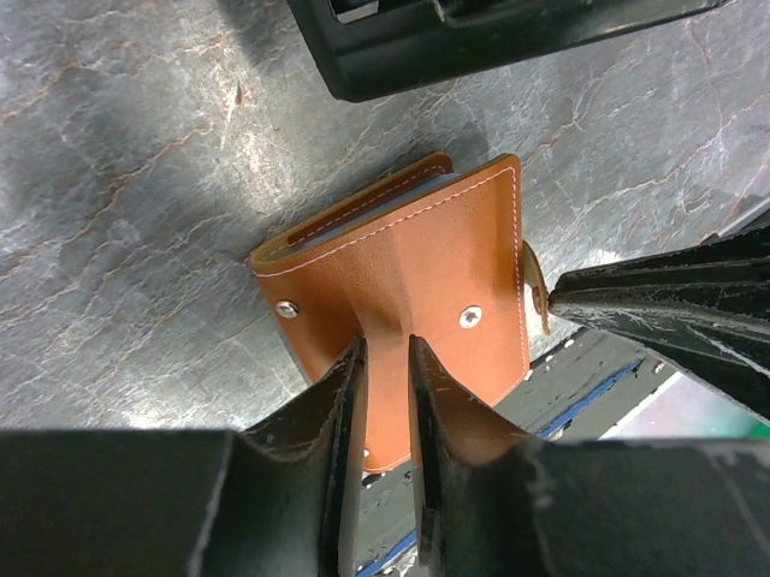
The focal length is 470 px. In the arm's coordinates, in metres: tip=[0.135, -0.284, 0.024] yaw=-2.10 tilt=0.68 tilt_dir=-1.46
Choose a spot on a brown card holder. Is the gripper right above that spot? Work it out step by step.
Brown card holder: at (404, 273)
Going straight down, the gripper lands at: (381, 348)
Offset right in the picture ≈ 0.007 m
Offset up in the picture ≈ 0.026 m
Picture right, in the arm's axes = (cos(yaw), sin(yaw)) = (cos(-2.10), sin(-2.10)) = (-0.505, -0.863)
Picture up, in the arm's axes = (-sin(yaw), cos(yaw)) = (0.863, -0.505)
Move = offset right × picture right + offset up × picture up = 0.007 × (-0.505, -0.863) + 0.026 × (0.863, -0.505) = (0.019, -0.019) m
New position = tip + move = (0.135, -0.284) + (0.019, -0.019) = (0.154, -0.303) m
Distance to move = √(0.019² + (-0.019)²) = 0.027 m
Lined up (within 0.02 m)? 0.027 ≥ 0.02, so no
